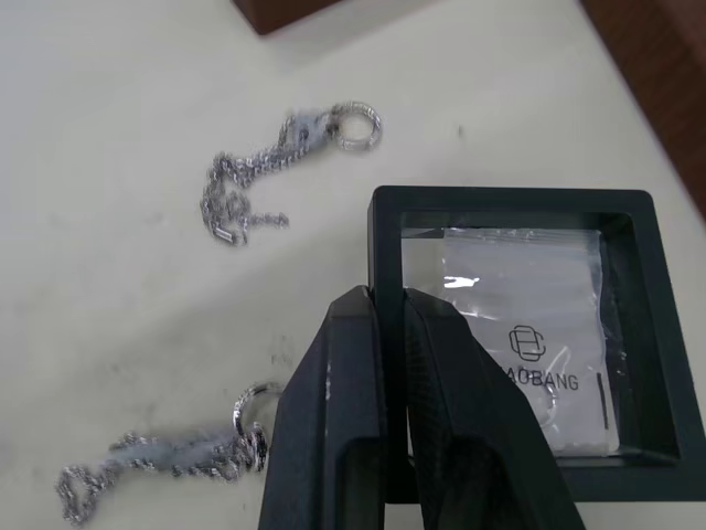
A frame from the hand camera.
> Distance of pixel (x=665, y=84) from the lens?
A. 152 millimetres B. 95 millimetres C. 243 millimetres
A. 152 millimetres
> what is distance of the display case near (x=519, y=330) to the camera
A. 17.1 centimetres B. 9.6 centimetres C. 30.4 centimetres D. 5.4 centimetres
B. 9.6 centimetres
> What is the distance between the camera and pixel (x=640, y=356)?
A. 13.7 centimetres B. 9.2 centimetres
B. 9.2 centimetres
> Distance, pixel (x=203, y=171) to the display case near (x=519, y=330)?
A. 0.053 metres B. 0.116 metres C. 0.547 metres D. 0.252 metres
B. 0.116 metres
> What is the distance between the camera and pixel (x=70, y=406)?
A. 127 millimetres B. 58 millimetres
A. 127 millimetres
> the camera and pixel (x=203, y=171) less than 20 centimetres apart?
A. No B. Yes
B. Yes
